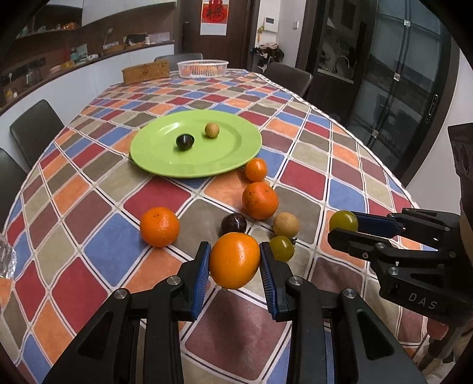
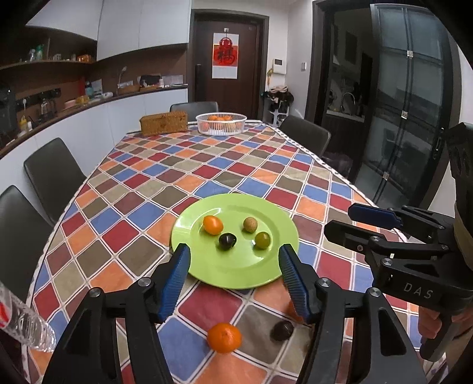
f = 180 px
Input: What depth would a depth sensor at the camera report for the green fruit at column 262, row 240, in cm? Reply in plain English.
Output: The range from the camera to the green fruit at column 262, row 240 is 28.7 cm.
